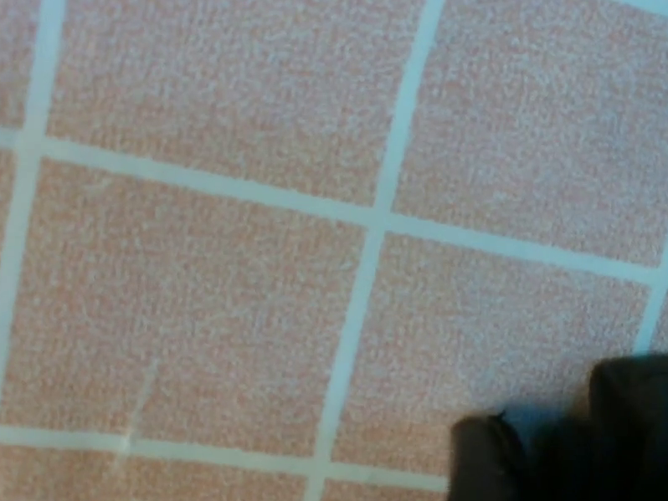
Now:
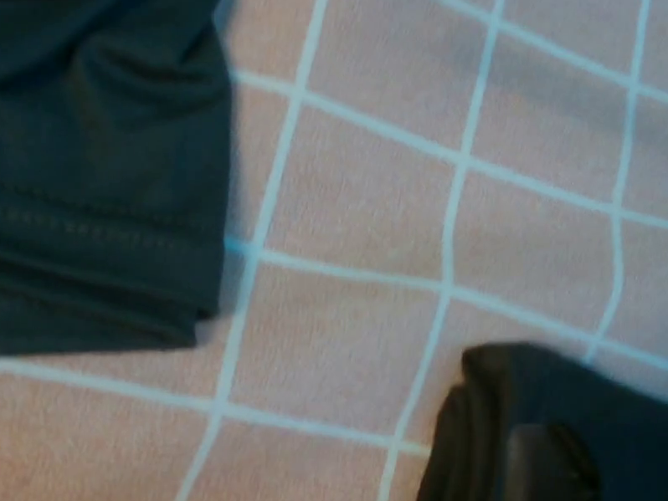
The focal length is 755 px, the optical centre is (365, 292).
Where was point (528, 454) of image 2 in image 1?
on the gripper
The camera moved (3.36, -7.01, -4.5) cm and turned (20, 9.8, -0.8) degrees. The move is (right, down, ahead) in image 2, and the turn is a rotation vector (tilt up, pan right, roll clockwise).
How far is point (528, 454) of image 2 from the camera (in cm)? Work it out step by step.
Same point in image 1: it moves with the camera, so can't triangulate
Estimated depth ≈ 10.9 cm
